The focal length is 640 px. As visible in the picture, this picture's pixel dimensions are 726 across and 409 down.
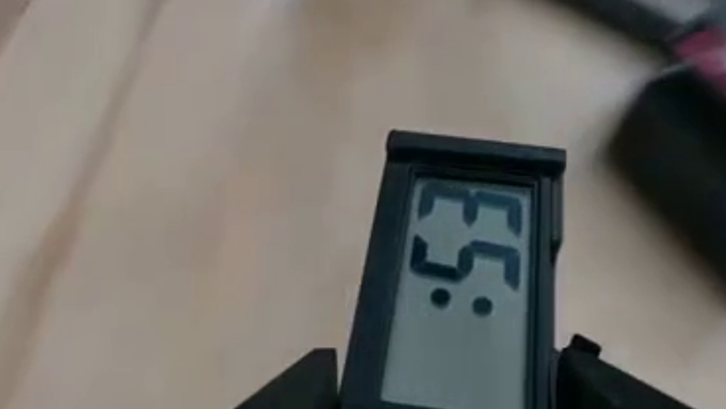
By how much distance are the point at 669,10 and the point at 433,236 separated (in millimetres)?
532

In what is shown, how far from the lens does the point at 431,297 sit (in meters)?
0.105

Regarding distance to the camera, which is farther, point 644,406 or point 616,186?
point 616,186

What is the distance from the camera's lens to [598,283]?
1.012ft

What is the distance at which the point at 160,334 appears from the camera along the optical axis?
0.197 meters

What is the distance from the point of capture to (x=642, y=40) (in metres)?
0.533

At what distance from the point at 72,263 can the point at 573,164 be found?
0.273 meters

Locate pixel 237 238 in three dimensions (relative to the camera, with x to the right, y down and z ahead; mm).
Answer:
(-45, 13, 232)

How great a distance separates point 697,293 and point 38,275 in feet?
1.049

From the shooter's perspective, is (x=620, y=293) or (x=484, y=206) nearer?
(x=484, y=206)

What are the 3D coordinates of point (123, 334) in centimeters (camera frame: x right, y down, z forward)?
(-7.3, 4.0, 19.1)

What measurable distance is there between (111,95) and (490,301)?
19.4 cm

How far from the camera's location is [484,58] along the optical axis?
1.293 feet

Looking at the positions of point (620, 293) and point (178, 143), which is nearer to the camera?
point (178, 143)

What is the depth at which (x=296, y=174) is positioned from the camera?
0.266 meters

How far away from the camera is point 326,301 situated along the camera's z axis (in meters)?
0.232

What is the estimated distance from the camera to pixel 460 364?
0.097m
